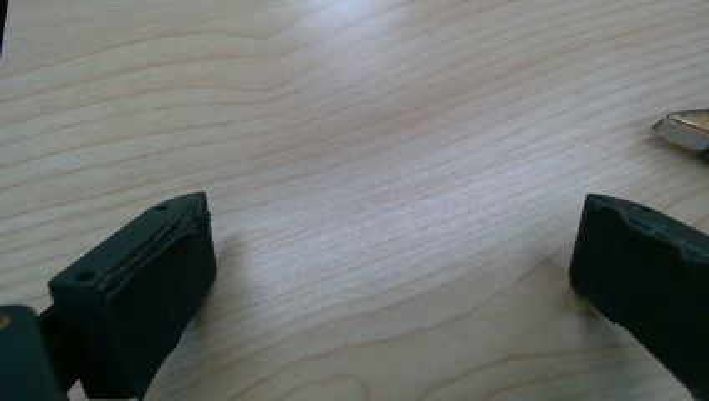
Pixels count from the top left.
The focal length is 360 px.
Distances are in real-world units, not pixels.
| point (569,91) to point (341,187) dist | 83 millimeters |
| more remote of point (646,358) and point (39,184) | point (39,184) |
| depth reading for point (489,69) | 123 millimeters |
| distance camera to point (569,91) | 119 millimeters |
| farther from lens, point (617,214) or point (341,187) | point (341,187) |
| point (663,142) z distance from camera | 111 millimeters |
